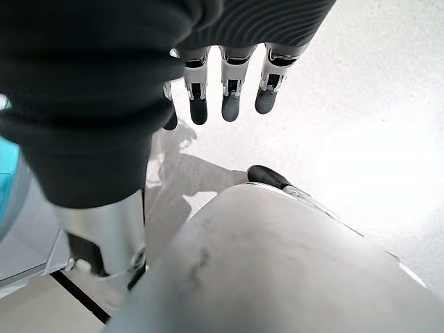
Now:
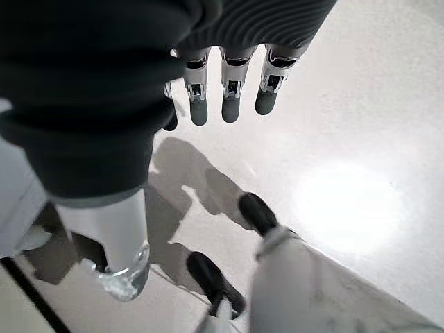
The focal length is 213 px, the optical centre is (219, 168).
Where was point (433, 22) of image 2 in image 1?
out of view
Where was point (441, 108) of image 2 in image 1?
[419, 35]
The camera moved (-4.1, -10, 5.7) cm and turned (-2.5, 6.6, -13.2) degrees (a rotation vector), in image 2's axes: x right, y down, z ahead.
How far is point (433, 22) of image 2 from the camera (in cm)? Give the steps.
Match in image 1: out of view, so can't triangulate
Depth by eye ~ 53.9 cm
